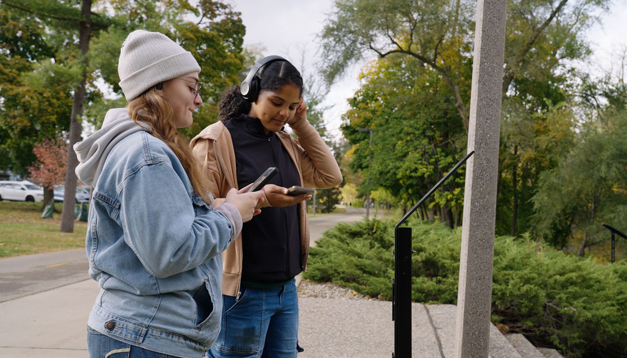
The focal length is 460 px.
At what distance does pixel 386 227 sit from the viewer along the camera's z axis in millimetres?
8188

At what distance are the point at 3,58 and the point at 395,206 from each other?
796 inches

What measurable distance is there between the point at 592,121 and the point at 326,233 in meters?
9.33

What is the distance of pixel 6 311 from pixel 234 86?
4.42 meters

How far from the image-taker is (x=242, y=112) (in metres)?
2.15

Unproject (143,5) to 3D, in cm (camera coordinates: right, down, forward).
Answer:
(-522, -532, 1419)

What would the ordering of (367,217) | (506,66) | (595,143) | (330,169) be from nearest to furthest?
(330,169), (367,217), (595,143), (506,66)

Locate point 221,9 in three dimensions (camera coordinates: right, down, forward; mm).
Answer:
(-3167, -5870, 15992)

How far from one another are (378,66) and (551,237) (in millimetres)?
10088

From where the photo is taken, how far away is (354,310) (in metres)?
5.31

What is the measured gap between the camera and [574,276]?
5801mm

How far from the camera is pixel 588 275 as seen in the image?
599 cm

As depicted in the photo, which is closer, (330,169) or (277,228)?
(277,228)

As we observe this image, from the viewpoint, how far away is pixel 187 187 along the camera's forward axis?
52.7 inches

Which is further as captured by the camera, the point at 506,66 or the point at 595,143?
the point at 506,66

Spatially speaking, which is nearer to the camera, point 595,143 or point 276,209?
point 276,209

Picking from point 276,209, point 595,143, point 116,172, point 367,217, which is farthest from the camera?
point 595,143

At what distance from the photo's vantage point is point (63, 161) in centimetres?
2548

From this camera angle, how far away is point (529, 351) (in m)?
4.58

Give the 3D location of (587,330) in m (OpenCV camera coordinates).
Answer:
(3.23, 1.79, 5.46)

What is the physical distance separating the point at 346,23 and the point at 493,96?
41.9ft

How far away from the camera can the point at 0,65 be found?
1609 cm

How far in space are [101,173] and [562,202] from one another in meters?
13.5
